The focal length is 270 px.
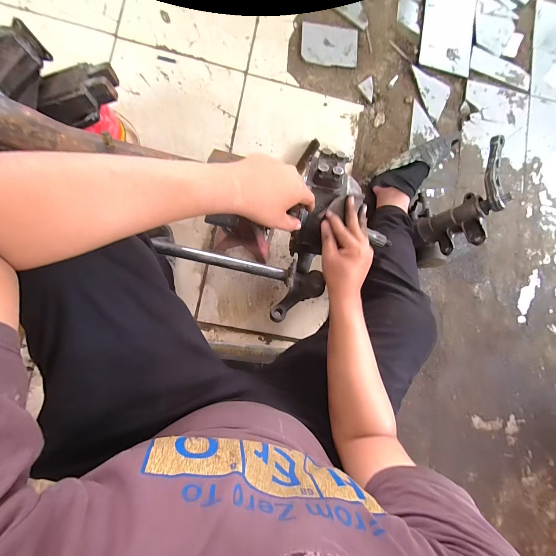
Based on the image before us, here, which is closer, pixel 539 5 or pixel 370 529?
pixel 370 529

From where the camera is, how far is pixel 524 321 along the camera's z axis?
0.88m

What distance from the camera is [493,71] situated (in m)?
0.90

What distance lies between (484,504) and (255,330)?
2.799 ft

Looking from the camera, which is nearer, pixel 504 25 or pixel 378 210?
pixel 378 210

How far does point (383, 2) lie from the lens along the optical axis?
86.1 centimetres

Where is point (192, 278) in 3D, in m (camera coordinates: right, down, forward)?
(-0.253, 0.002, 0.801)

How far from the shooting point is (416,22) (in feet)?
2.85

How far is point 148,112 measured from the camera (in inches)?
30.50

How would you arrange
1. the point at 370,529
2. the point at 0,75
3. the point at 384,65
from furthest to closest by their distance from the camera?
the point at 384,65
the point at 0,75
the point at 370,529

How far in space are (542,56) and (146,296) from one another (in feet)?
4.65

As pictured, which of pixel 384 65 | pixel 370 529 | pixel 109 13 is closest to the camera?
pixel 370 529

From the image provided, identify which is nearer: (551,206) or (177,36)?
(177,36)

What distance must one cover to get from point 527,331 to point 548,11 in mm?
1056

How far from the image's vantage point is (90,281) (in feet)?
0.92

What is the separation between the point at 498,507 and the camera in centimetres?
80.3

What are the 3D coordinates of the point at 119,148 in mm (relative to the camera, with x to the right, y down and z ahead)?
(-278, -228, 473)

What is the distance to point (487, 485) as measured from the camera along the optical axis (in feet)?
2.65

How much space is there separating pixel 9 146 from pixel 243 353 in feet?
1.96

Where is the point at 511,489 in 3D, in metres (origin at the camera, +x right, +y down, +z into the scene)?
(0.710, 0.643, 0.818)

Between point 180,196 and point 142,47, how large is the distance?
803 millimetres

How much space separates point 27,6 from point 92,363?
1008 mm

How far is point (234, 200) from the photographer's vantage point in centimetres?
31.2
